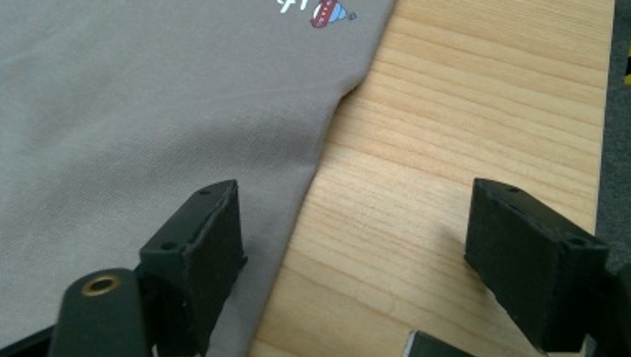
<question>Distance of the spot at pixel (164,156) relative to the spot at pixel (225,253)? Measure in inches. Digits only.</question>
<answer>3.2</answer>
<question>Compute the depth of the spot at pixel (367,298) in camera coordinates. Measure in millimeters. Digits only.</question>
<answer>123</answer>
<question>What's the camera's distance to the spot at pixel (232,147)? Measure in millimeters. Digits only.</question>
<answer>149</answer>
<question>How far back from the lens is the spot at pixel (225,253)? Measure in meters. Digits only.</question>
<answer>0.085</answer>
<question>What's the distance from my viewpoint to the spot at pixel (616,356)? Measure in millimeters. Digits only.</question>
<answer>58</answer>
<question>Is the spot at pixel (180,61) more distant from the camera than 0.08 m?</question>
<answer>yes</answer>
